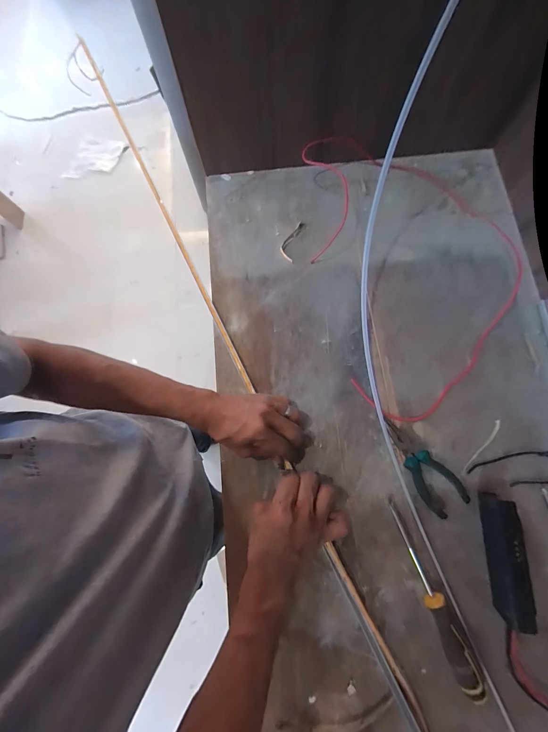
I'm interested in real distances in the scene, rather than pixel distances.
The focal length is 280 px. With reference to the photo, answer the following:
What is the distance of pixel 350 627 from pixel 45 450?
1.370 ft

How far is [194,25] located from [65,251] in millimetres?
1789

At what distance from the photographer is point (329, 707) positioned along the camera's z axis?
1.132 ft

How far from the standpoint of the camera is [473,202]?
504 mm

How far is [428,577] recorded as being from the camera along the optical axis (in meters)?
0.38

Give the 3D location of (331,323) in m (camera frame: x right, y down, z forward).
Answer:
(0.095, -0.069, 0.456)

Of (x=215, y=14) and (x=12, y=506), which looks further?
(x=215, y=14)

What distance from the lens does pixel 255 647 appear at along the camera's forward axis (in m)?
0.28

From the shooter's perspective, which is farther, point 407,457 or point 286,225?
point 286,225

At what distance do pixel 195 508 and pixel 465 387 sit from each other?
0.46m

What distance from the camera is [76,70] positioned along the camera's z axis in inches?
54.92

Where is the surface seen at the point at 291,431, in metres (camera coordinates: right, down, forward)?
(0.024, 0.088, 0.369)

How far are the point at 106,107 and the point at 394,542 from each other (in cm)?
229.8

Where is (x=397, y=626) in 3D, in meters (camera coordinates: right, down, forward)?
(0.161, 0.339, 0.360)

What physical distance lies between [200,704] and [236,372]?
1.176ft

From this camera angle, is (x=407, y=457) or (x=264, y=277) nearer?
(x=407, y=457)

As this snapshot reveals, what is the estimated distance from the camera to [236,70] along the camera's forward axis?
357mm

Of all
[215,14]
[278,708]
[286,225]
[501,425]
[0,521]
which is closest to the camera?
[0,521]

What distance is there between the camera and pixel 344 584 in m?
0.37

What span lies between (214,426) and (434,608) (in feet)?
1.17

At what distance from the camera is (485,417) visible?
0.42 m

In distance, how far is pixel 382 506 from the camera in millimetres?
390

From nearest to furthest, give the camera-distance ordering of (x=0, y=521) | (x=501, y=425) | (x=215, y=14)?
(x=0, y=521), (x=215, y=14), (x=501, y=425)
